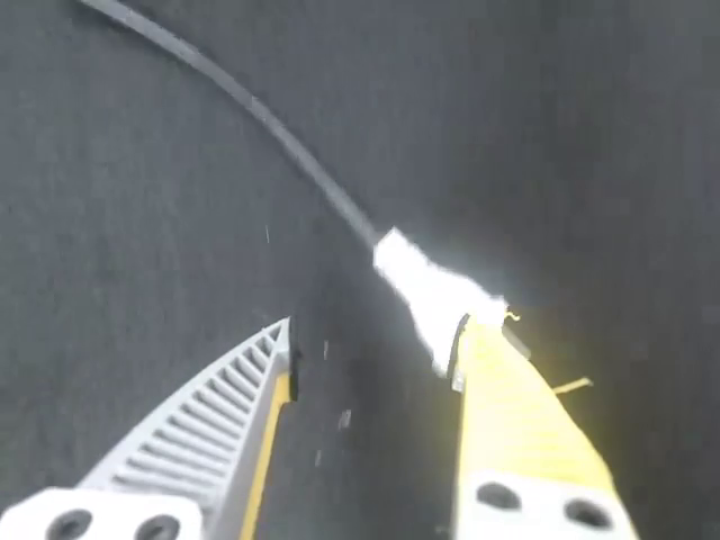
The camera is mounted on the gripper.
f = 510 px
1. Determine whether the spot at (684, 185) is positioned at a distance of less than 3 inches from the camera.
nope
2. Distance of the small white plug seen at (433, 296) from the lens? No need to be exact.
6 inches or so.
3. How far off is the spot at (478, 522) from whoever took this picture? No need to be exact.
Close to 3 inches.
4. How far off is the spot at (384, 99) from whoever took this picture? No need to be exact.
I'd say 6 inches.
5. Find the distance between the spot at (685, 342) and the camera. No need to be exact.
6 inches from the camera.
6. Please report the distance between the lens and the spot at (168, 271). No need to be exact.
6 inches, roughly.
